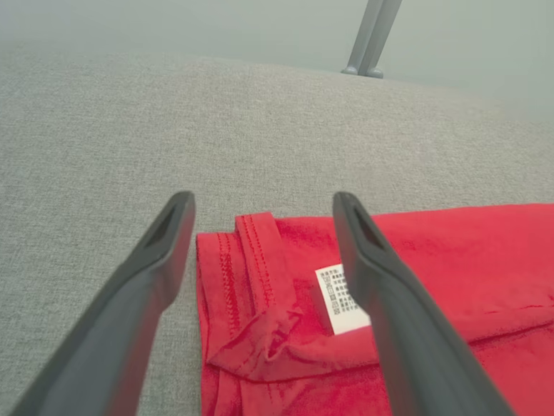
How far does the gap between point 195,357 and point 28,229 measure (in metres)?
0.124

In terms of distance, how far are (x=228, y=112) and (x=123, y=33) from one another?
0.463 meters

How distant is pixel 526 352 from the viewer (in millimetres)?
203

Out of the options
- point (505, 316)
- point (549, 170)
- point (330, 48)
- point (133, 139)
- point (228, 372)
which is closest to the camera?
point (228, 372)

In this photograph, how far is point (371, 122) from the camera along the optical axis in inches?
13.27

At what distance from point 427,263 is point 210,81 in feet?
0.844

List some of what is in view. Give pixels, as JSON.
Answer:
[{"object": "white label", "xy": [338, 296]}]

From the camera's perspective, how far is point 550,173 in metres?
0.338

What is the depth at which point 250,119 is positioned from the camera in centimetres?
30.4

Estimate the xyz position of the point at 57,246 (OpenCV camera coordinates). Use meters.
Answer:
(-0.126, 0.022, 0.192)

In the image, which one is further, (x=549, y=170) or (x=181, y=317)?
(x=549, y=170)

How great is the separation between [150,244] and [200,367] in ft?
0.358

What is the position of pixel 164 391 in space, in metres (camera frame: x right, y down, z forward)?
(-0.052, 0.085, 0.161)

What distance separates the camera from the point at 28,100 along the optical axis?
0.893ft

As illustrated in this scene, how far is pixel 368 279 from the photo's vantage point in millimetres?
87

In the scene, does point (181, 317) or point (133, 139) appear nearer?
point (181, 317)

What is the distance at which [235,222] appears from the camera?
0.683 feet

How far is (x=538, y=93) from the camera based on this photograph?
0.859 metres
